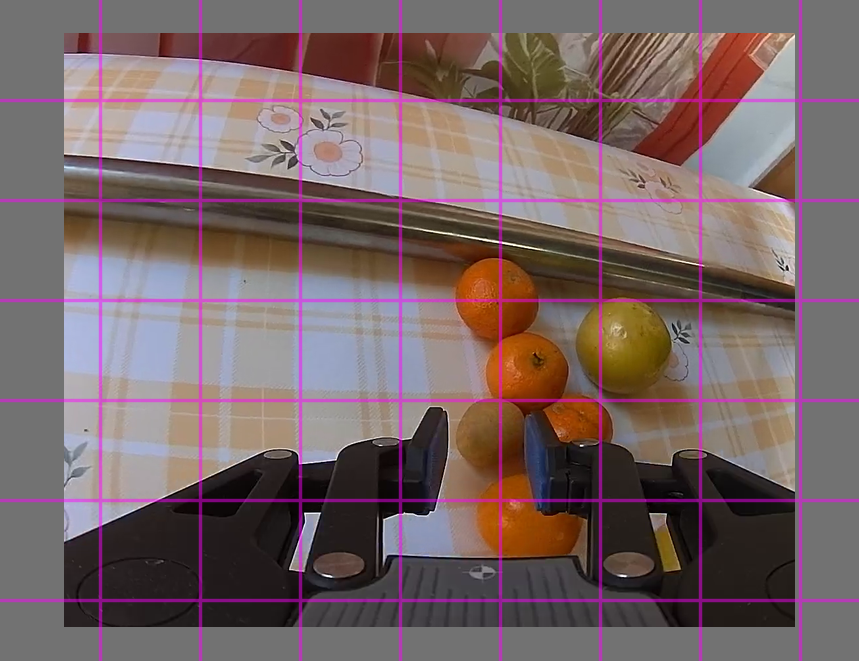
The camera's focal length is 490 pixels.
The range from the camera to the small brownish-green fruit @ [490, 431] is 18.0 cm.
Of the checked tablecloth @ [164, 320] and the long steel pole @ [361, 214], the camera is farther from the long steel pole.
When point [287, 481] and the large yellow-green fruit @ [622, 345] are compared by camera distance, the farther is the large yellow-green fruit @ [622, 345].
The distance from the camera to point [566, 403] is 18.7 cm.
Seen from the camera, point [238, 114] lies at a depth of 24.9 cm.
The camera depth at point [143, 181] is 17.8 cm.
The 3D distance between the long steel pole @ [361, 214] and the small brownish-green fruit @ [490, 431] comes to 10.5 cm.
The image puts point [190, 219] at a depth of 19.3 cm.
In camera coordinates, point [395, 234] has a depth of 21.5 cm.
